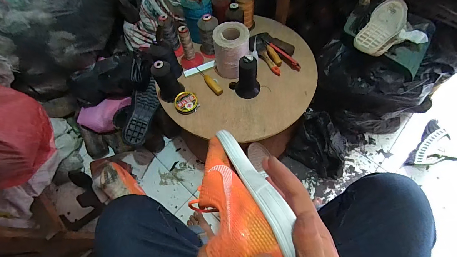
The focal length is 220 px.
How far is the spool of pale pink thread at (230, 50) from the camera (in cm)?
68.5
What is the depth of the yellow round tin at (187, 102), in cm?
68.2
